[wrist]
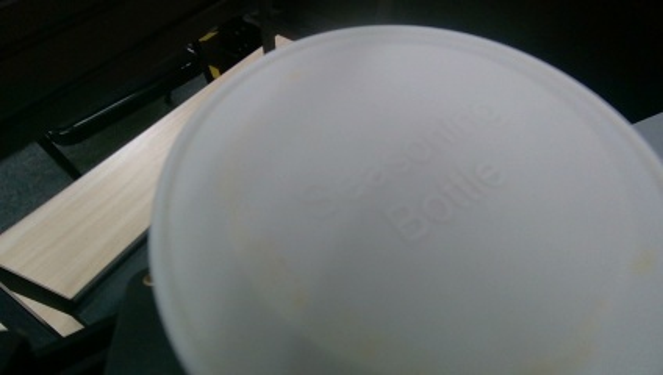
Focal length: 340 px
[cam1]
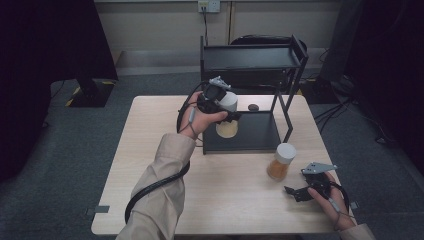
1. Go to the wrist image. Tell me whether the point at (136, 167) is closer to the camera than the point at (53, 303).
No
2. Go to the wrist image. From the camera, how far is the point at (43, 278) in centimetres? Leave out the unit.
31.2
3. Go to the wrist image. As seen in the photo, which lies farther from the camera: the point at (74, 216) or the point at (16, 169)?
point at (16, 169)
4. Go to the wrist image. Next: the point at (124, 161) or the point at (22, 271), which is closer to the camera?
point at (22, 271)
